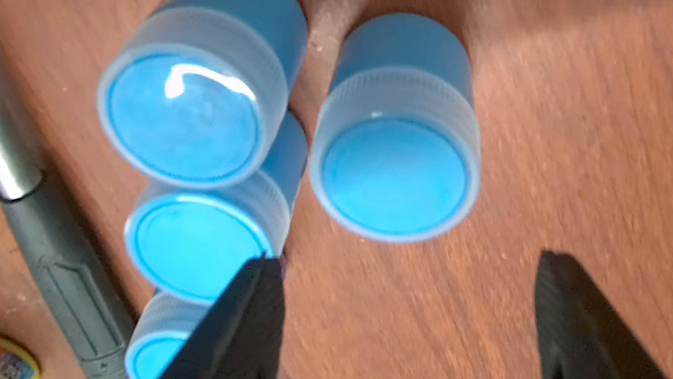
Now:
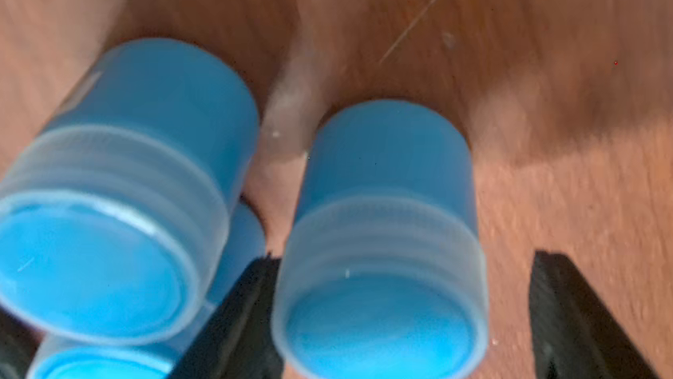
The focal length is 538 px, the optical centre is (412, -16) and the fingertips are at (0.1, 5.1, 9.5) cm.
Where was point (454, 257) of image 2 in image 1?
[456, 115]
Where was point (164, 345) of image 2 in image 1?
[236, 189]
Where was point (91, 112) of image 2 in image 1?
[186, 1]
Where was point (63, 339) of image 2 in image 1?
[159, 184]
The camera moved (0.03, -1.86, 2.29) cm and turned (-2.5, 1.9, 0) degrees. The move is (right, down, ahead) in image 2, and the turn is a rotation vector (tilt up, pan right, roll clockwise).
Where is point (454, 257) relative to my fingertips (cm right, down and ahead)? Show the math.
Same point in image 1: (456, 115)
Lens distortion: small
Without the rotation = (456, 115) rotated by (2.5, -1.9, 0) degrees = (438, 90)
Shift in y = 90 - 257 = -167 px
Pixels from centre = 90 - (-16) = 106 px
Depth = (focal length × move down - pixels from centre × move ahead) / shift = (538 × (-1.86) - 106 × 2.29) / (-167) = (-1000.68 - 242.74) / (-167) = -1243.42 / (-167) = 7.4 cm
Right of the camera ≈ 0.6 cm
Down from the camera ≈ 3.5 cm
From the fingertips = (right, down, depth) - fingertips = (0.6, 3.5, 7.4) - (0.1, 5.1, 9.5) = (0.5, -1.6, -2.1) cm
Would the fingertips close on that exact spot? no
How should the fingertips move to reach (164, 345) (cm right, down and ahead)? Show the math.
Same point in image 1: (236, 189)
Lens distortion: small
Without the rotation = (236, 189) rotated by (2.5, -1.9, 0) degrees = (219, 165)
Shift in y = 165 - 345 = -180 px
Pixels from centre = 165 - (-16) = 181 px
Depth = (focal length × move down - pixels from centre × move ahead) / shift = (538 × (-1.86) - 181 × 2.29) / (-180) = (-1000.68 - 414.49) / (-180) = -1415.17 / (-180) = 7.9 cm
Right of the camera ≈ -3.6 cm
Down from the camera ≈ 4.9 cm
From the fingertips = (right, down, depth) - fingertips = (-3.6, 4.9, 7.9) - (0.1, 5.1, 9.5) = (-3.7, -0.2, -1.6) cm
Would the fingertips close on that exact spot? maybe
